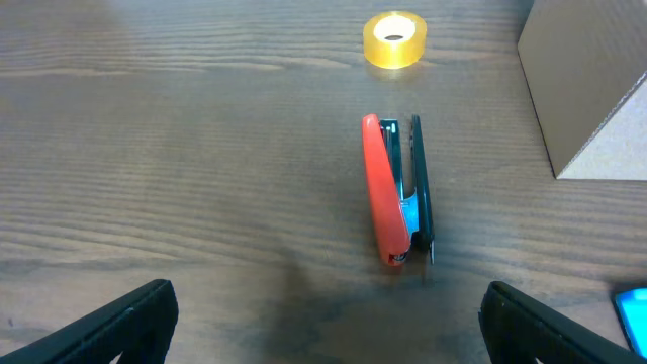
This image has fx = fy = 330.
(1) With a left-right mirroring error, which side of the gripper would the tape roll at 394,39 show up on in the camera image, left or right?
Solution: left
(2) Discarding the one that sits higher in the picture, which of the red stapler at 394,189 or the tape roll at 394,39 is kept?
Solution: the red stapler
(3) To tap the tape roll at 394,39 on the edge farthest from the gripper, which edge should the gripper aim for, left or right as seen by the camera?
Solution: right
